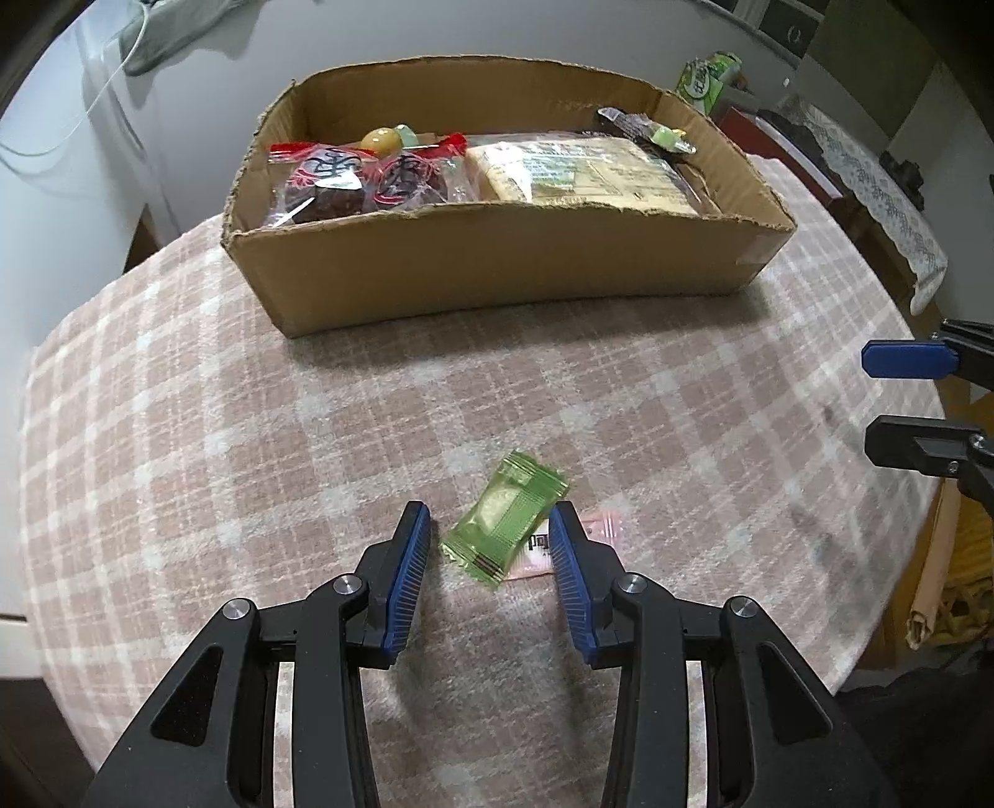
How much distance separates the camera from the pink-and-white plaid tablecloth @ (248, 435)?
13.1 cm
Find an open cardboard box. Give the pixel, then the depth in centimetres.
(497, 261), 12.8 cm
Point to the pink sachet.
(533, 560)
